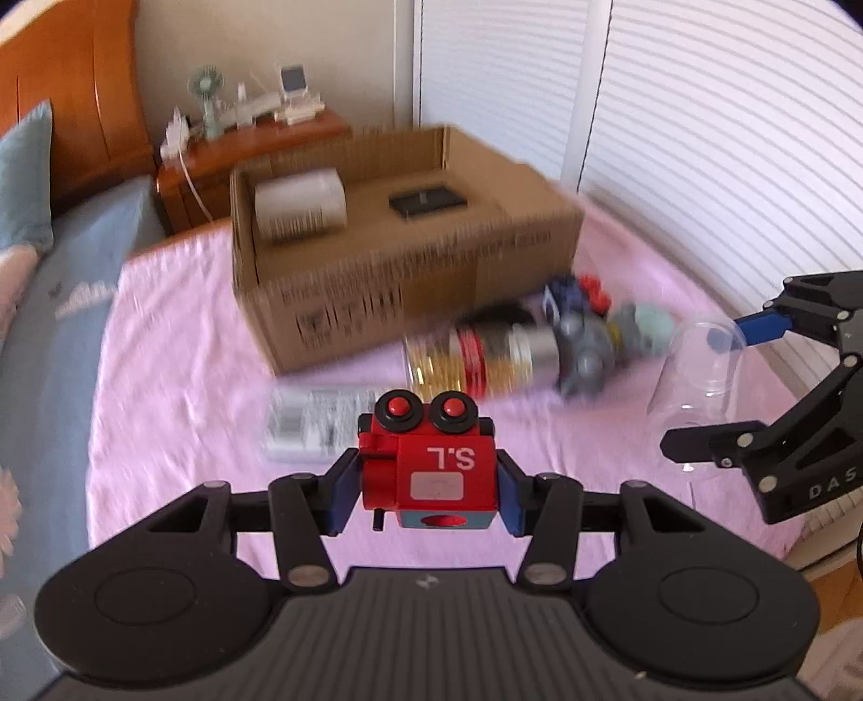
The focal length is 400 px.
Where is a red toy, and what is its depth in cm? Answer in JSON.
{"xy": [430, 458], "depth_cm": 13.0}
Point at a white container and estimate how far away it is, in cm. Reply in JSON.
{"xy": [295, 205], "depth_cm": 32.5}
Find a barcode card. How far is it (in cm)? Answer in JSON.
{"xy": [310, 422], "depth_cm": 23.2}
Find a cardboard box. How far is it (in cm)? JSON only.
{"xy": [382, 278], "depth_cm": 23.7}
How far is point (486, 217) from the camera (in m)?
0.365
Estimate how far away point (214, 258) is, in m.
0.357
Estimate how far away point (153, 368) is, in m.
0.268
